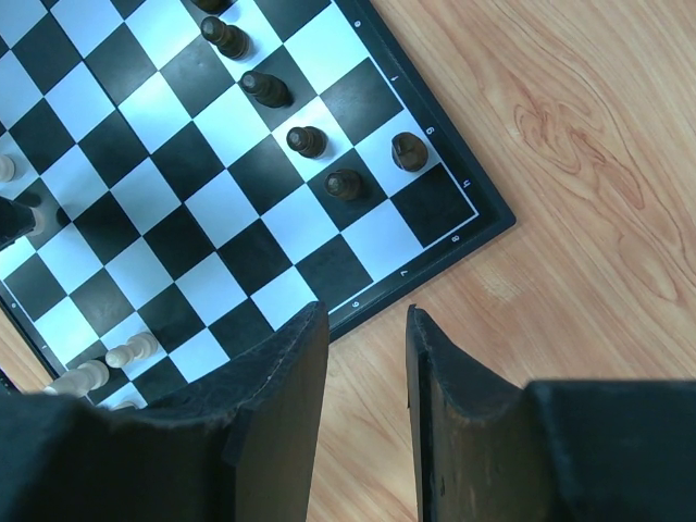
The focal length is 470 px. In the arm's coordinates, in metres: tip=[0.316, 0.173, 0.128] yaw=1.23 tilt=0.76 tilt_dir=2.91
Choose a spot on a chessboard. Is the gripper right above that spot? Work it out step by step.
Chessboard: pixel (200, 236)
Going straight down, the gripper lands at: (395, 270)
Offset right in the image ≈ -0.108 m
Offset up in the image ≈ 0.018 m
Image right, in the arm's axes = (cos(yaw), sin(yaw)) = (cos(1.23), sin(1.23)) = (0.334, 0.942)
Image up, in the arm's axes = (-sin(yaw), cos(yaw)) = (-0.942, 0.334)
Move = offset right × image right + offset up × image up = -0.108 × (0.334, 0.942) + 0.018 × (-0.942, 0.334) = (-0.053, -0.096) m
Target = tip + move = (0.316, 0.173) + (-0.053, -0.096) = (0.263, 0.077) m
Distance to move = √((-0.053)² + (-0.096)²) = 0.110 m
Lined up (within 0.02 m)? 0.110 ≥ 0.02, so no
